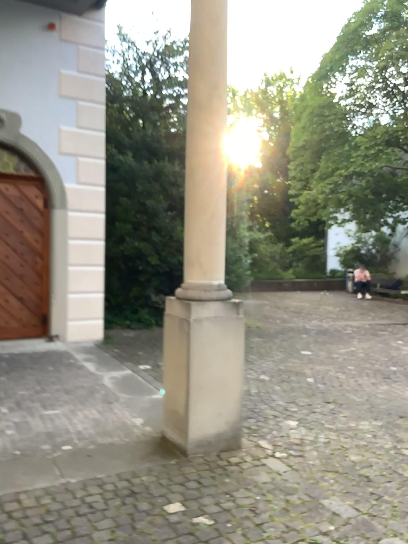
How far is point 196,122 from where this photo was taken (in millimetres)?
3020

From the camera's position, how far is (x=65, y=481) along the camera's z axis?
2557 millimetres

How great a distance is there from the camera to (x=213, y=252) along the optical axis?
3.07 metres

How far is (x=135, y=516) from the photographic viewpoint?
2256 millimetres

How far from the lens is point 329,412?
4066 millimetres

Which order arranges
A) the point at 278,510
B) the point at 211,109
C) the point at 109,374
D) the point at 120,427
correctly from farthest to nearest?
1. the point at 109,374
2. the point at 120,427
3. the point at 211,109
4. the point at 278,510

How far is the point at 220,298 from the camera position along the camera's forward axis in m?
3.05

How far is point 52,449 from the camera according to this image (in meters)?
2.93

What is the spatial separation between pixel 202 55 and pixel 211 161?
689 millimetres

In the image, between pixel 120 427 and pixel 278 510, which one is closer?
pixel 278 510

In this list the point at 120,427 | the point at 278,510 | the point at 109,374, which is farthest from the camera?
the point at 109,374

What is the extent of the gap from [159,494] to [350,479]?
1.17 metres

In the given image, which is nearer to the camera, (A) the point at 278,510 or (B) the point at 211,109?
(A) the point at 278,510

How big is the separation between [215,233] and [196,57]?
1153mm

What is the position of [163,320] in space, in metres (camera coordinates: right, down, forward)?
(-0.27, 0.33, 3.15)

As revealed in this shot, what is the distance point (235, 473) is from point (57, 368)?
2.53 m

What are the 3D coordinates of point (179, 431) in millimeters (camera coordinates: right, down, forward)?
(-163, 1035, 3052)

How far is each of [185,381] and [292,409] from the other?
4.77ft

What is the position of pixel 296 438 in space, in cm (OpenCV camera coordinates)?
(67, 120, 341)

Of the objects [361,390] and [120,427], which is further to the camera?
[361,390]

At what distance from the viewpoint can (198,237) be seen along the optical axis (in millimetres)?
3041

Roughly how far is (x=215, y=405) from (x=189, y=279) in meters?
0.84

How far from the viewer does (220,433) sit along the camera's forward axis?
312 centimetres
